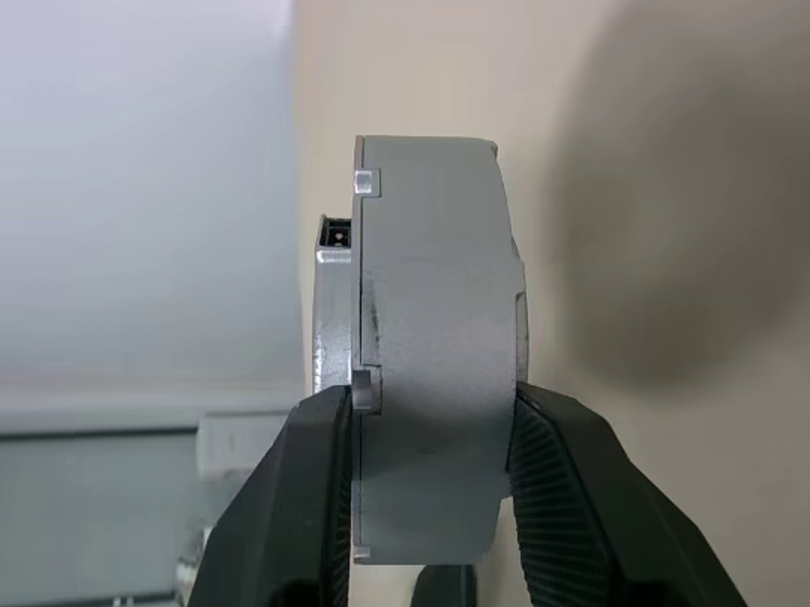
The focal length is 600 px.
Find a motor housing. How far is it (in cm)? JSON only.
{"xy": [438, 322], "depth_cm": 9.0}
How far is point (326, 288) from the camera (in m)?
0.108
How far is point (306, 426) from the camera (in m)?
0.078
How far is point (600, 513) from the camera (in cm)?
6.6
